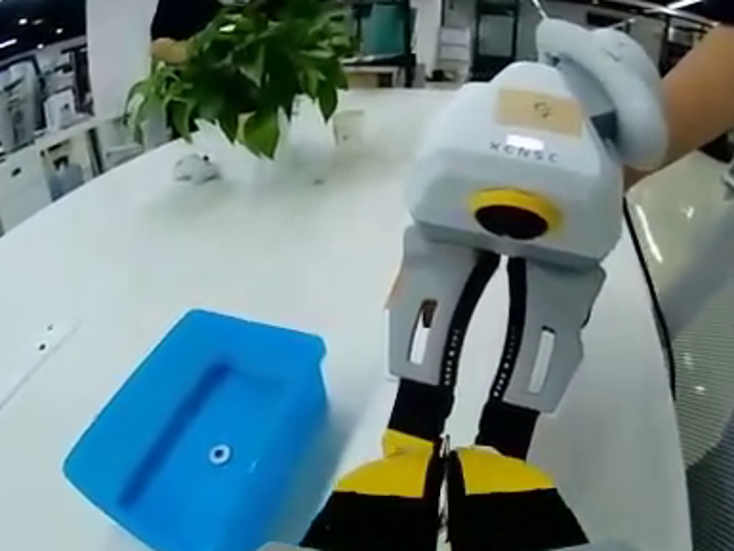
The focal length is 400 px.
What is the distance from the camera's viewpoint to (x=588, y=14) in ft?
14.786

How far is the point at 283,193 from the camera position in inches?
24.62

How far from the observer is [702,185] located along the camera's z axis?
2.650 meters

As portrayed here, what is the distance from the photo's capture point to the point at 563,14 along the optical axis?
15.427 feet

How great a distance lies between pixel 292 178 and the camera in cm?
68.6

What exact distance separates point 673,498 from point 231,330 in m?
0.330

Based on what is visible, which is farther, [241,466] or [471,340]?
[471,340]

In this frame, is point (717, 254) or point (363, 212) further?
point (363, 212)

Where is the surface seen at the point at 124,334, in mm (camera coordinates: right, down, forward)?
(-251, 60, 356)

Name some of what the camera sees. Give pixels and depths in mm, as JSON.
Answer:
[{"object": "leafy potted plant", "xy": [244, 56], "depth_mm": 487}]

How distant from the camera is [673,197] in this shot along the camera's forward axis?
244.4 centimetres

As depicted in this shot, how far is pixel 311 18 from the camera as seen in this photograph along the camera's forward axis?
21.65 inches

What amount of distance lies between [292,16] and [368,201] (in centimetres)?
33.8

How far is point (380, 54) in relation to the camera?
5.281ft

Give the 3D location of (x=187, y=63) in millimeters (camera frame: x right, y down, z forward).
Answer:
(-292, -318, 518)

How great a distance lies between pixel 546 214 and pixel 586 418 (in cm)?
20.7

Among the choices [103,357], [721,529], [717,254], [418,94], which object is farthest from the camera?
[418,94]

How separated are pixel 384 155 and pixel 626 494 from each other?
0.702 meters
